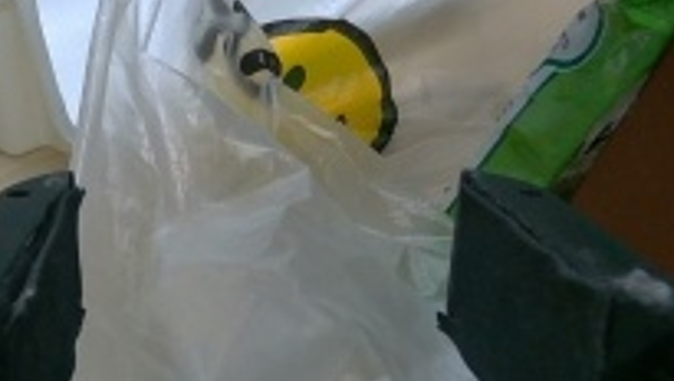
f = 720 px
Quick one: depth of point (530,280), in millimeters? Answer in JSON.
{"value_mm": 86}
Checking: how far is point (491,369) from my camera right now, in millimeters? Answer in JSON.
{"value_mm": 96}
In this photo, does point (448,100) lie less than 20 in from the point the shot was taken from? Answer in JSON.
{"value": true}
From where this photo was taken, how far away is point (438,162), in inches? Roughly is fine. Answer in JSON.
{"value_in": 12}
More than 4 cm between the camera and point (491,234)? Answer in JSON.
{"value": true}
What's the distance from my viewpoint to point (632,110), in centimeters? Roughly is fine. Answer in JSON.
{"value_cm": 14}
